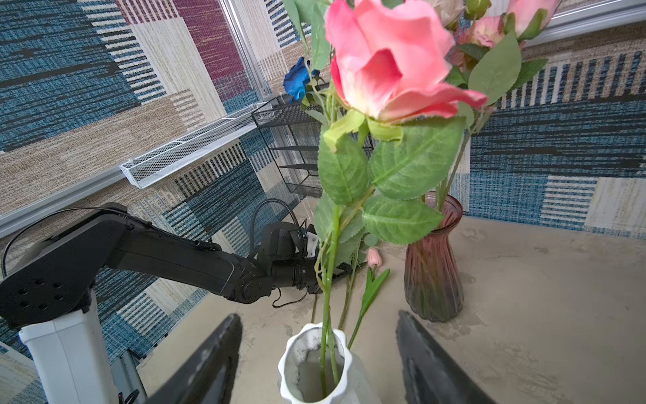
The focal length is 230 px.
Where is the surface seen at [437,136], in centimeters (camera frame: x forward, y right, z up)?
(12.2, 6.4, 3.2)

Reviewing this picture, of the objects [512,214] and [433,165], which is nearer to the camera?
[433,165]

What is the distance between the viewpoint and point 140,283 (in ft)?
2.076

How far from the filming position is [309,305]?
1.801 ft

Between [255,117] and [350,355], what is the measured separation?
26.57 inches

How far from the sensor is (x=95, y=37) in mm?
514

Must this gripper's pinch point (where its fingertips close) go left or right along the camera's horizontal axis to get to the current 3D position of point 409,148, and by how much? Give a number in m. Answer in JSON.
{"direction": "right", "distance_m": 0.050}

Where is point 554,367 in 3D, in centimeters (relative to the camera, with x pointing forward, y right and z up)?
(33.0, 34.3, -22.8)

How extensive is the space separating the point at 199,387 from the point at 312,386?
20.5 centimetres

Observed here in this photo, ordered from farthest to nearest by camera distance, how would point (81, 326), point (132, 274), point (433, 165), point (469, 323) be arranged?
1. point (132, 274)
2. point (469, 323)
3. point (81, 326)
4. point (433, 165)

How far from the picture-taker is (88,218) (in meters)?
0.281

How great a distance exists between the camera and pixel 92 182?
1.705 feet

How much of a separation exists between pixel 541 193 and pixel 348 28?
24.59 inches

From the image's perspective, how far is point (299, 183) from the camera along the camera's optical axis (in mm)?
940

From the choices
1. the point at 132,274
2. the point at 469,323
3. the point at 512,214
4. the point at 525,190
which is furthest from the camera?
the point at 132,274

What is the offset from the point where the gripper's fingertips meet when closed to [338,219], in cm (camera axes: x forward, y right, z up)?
(7.1, 1.4, 3.8)

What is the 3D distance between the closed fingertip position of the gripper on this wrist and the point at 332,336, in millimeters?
150

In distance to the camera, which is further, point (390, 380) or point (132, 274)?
point (132, 274)

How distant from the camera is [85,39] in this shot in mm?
503

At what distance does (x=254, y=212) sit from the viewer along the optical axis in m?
0.879

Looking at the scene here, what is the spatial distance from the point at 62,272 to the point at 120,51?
21.33 inches

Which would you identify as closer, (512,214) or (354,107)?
(354,107)

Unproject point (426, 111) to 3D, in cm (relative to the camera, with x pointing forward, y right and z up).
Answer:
(11.5, 5.4, 4.2)

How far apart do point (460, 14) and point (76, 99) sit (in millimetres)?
747

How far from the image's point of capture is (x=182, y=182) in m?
0.683

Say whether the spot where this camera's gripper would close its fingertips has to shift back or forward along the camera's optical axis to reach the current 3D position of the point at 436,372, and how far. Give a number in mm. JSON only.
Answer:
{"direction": "back", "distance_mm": 29}

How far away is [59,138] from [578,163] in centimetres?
107.6
